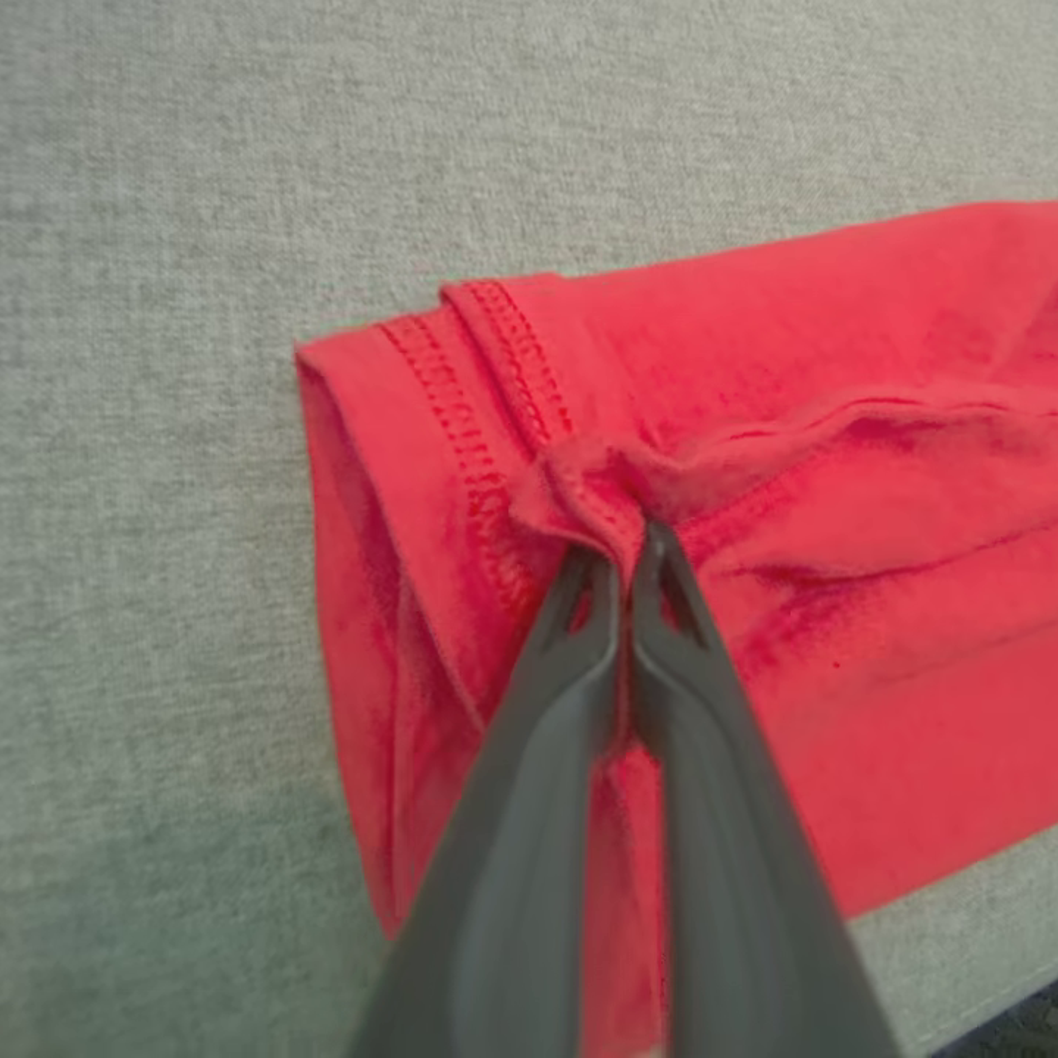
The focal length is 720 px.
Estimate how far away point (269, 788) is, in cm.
10.3
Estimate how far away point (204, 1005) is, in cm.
9.5
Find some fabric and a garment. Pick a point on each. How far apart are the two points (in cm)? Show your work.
Fabric: pixel (31, 210), depth: about 10.7 cm
Garment: pixel (997, 428), depth: about 15.2 cm
Gap across the image: about 17.4 cm
Depth gap = 15.2 - 10.7 = 4.5 cm
Total distance = sqrt(gap across the image^2 + depth gap^2) = sqrt(17.4^2 + 4.5^2) = 18.0 cm
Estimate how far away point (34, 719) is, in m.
0.093
